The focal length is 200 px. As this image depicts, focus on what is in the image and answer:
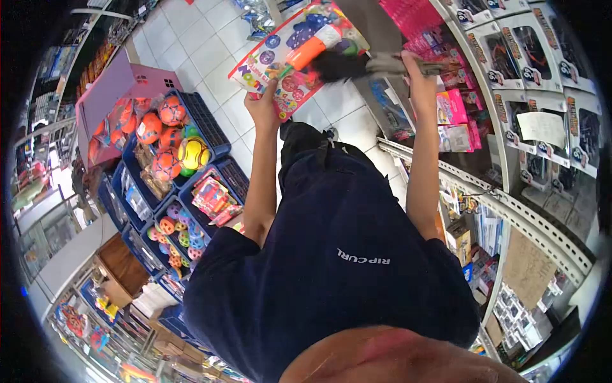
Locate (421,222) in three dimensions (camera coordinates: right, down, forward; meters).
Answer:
(0.211, 0.057, 0.336)

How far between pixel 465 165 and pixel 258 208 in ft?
2.931

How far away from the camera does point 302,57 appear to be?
334mm

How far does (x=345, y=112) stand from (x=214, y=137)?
0.905 metres

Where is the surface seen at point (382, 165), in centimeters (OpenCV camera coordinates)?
(50.2, -19.7, 134.6)

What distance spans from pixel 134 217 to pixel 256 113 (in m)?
1.860

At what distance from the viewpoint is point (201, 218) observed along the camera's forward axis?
130.3 centimetres

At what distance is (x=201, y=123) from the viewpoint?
42.07 inches

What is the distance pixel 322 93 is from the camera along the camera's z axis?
1.226 m

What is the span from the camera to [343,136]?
4.322 feet

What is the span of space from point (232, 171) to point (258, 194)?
99.1 cm

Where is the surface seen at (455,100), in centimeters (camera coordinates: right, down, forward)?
(43.5, -28.0, 42.8)

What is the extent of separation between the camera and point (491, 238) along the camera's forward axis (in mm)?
680

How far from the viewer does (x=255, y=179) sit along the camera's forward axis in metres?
0.404

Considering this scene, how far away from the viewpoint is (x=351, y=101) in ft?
4.097

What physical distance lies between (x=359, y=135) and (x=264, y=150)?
1098 mm

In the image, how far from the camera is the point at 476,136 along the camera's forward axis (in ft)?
1.557
